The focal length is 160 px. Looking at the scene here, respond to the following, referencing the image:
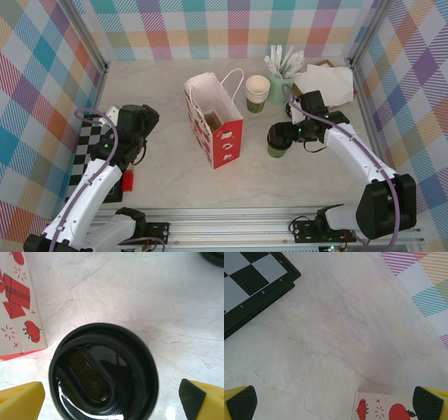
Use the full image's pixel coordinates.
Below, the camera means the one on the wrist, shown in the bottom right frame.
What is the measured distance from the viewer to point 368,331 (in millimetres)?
398

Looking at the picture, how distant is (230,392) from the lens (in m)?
0.08

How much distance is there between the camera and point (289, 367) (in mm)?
278

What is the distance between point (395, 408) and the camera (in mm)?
246

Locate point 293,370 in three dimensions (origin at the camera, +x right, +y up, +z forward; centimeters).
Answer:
(-7.5, -6.1, 28.0)

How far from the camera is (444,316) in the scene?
1.682 feet

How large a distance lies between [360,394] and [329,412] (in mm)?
72

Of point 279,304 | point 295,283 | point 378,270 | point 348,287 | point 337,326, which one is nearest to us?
point 279,304

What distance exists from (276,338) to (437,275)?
1.517 feet

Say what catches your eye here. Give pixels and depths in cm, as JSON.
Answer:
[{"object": "chessboard", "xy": [238, 285], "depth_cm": 22.9}]

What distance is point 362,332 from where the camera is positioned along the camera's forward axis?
38.5 cm

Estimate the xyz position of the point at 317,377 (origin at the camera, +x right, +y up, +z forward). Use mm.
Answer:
(-34, -78, 300)

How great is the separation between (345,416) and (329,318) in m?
0.20

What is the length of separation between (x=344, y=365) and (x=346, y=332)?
0.07m

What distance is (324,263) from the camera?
378 millimetres

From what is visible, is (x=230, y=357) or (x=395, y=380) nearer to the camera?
(x=230, y=357)

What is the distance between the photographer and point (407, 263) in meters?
0.48

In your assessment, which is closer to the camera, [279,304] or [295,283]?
[279,304]
